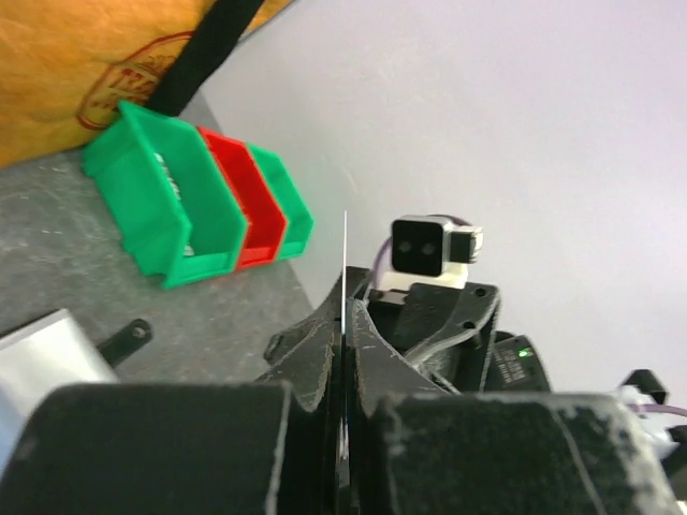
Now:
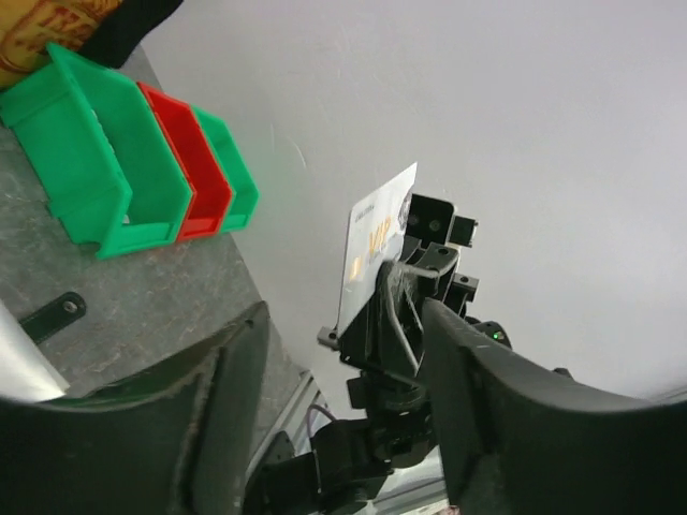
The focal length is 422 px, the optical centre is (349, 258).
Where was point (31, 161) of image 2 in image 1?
[108, 204]
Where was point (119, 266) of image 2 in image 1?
[184, 295]
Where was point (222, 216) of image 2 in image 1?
[278, 244]
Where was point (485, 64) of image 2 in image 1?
[533, 74]
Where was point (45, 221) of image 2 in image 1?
[119, 257]
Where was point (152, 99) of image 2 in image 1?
[210, 140]
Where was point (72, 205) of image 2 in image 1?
[141, 241]
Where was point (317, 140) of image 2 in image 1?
[366, 164]
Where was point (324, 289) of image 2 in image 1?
hidden
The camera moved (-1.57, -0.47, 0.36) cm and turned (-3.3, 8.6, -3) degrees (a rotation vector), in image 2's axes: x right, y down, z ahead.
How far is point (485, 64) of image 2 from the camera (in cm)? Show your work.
Match in image 1: (533, 74)
Lens distortion: small
With the camera's turn undone = (533, 74) rotated by (3.3, -8.6, 3) degrees = (475, 63)
Shift in x = 475 − 485 = -10 px
Pixels from centre = 475 − 349 = 126 px
Depth = (focal length × move right − pixels from centre × move ahead) ÷ shift = (422 × (-1.57) − 126 × 0.36) ÷ (-10) = (-662.54 − 45.36) ÷ (-10) = -707.9 ÷ (-10) = 70.8 cm
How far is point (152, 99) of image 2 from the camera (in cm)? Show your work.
Match in image 1: (210, 140)
Lens distortion: small
With the camera's turn undone = (210, 140) rotated by (3.3, -8.6, 3) degrees = (140, 95)
Shift in x = 140 − 152 = -12 px
Pixels from centre = 140 − 349 = -209 px
Depth = (focal length × move right − pixels from centre × move ahead) ÷ shift = (422 × (-1.57) − (-209) × 0.36) ÷ (-12) = (-662.54 − (-75.24)) ÷ (-12) = -587.3 ÷ (-12) = 48.9 cm
